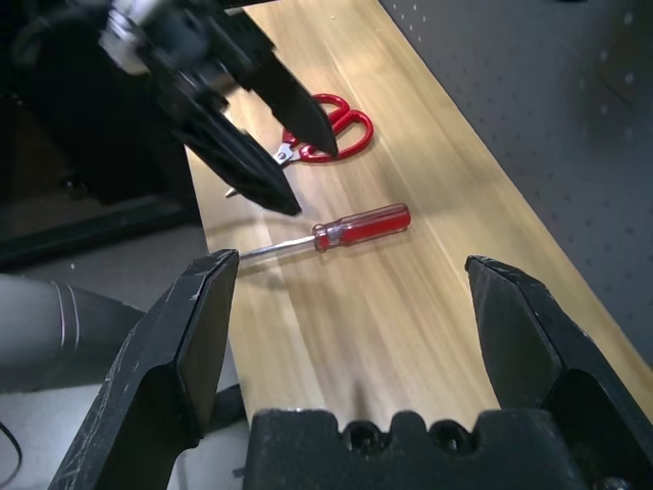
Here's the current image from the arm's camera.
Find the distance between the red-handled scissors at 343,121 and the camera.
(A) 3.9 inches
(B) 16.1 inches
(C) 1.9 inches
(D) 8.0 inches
(B) 16.1 inches
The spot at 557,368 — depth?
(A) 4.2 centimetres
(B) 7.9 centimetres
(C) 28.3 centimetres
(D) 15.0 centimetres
(B) 7.9 centimetres
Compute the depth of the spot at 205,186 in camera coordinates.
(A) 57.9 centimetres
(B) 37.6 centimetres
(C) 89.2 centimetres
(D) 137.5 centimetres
(B) 37.6 centimetres
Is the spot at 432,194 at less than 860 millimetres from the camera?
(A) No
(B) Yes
(B) Yes
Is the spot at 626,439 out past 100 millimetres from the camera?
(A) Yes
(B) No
(B) No
